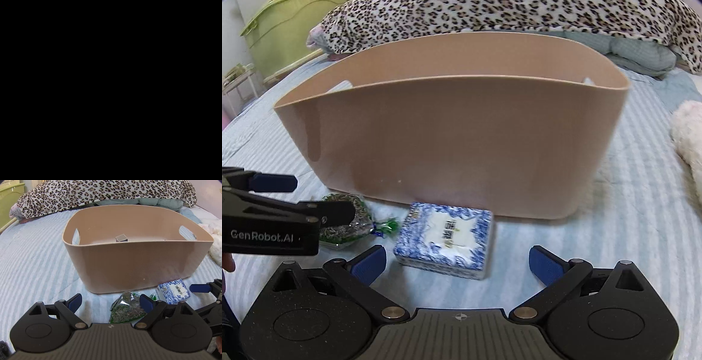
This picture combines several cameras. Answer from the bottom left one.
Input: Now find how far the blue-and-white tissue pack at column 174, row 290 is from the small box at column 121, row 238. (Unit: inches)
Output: 6.4 in
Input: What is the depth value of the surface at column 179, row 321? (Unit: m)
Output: 0.055 m
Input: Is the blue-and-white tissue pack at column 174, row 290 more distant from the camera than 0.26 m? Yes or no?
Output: No
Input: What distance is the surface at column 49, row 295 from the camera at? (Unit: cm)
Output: 18.3 cm
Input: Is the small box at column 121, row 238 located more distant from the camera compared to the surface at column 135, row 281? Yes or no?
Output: Yes
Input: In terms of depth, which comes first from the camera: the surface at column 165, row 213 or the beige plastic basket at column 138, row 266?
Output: The beige plastic basket at column 138, row 266
